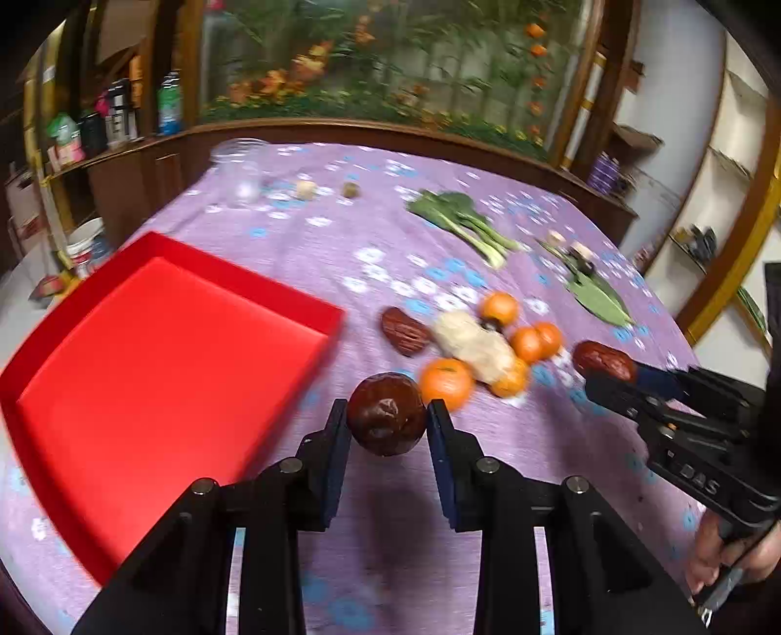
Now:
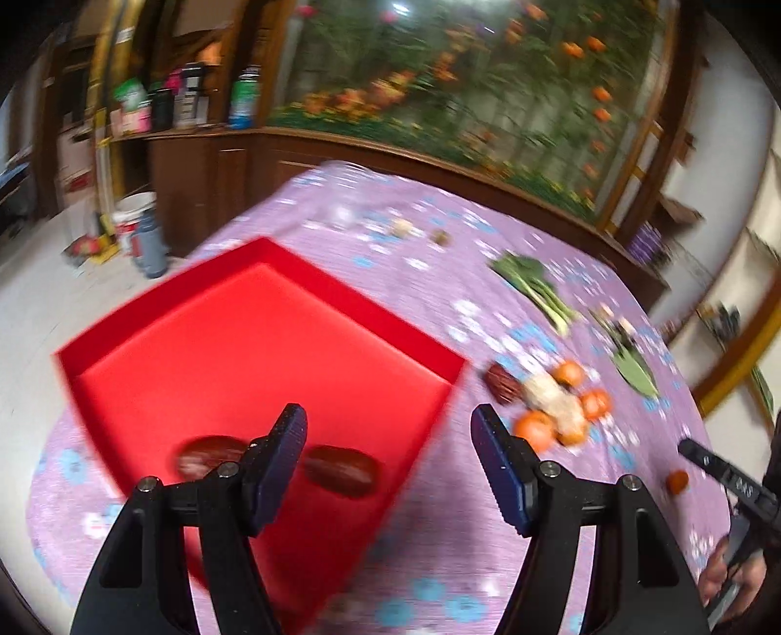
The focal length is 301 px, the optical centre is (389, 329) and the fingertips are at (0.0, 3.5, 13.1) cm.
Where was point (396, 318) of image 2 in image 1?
[269, 281]
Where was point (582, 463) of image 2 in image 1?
[528, 416]
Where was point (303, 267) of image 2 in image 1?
[187, 252]
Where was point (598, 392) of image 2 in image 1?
[542, 327]
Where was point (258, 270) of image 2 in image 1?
[153, 264]
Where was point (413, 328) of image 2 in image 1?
[286, 288]
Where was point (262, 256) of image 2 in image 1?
[154, 250]
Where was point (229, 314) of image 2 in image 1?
[124, 312]
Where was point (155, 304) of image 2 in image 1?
[65, 318]
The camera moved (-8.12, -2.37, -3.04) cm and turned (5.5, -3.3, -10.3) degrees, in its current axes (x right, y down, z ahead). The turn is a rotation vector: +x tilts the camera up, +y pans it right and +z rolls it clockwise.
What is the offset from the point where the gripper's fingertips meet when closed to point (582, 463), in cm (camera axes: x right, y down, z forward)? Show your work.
Same point in image 1: (528, 416)
Lens distortion: too large to triangulate
Depth ~ 21.9 cm
Right of the camera ~ 18.1 cm
Down from the camera ~ 12.6 cm
Offset = (right, down, depth) - fingertips = (18.1, 12.6, 21.9) - (0.0, 3.5, 13.1) = (18.1, 9.1, 8.8) cm
Between the fingers? no
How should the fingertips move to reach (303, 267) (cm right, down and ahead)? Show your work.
Same point in image 1: (187, 252)
Lens distortion: too large to triangulate
Depth ~ 26.8 cm
Right of the camera ~ -8.1 cm
Down from the camera ~ -5.7 cm
Offset = (right, down, depth) - fingertips = (-8.1, -5.7, 26.8) - (0.0, 3.5, 13.1) = (-8.1, -9.2, 13.7) cm
Between the fingers? no
